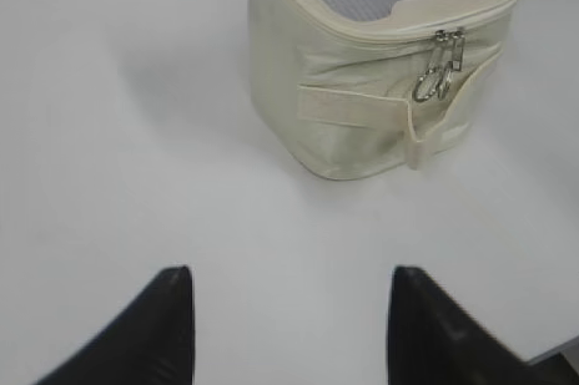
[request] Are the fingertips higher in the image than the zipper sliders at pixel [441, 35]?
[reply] No.
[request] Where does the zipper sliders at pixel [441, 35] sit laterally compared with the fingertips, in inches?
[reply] The lateral offset of the zipper sliders at pixel [441, 35] from the gripper fingertips is 3.5in to the right.
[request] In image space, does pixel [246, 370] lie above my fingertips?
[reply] No.
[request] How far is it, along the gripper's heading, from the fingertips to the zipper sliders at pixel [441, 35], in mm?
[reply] The approach-axis offset between the TCP and the zipper sliders at pixel [441, 35] is 249mm.
